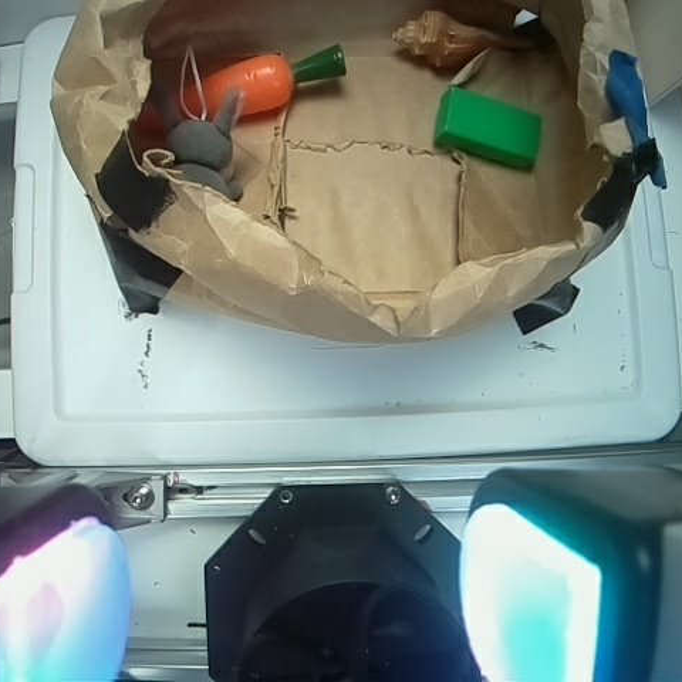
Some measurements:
will need to grip the green block, how wide is it
In centimeters, please. 3.4cm.
The green block — how long is it? In centimeters, please. 6.4cm.
Find the distance between the green block and the camera. In centimeters, please. 27.2cm.
